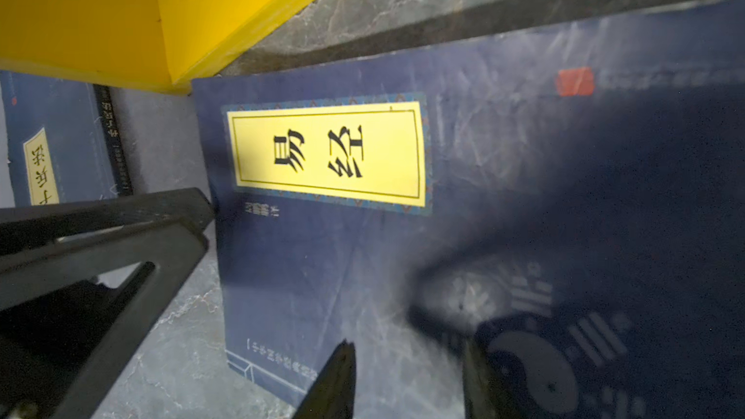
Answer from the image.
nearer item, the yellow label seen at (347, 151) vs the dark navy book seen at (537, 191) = the dark navy book
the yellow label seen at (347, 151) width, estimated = 28 mm
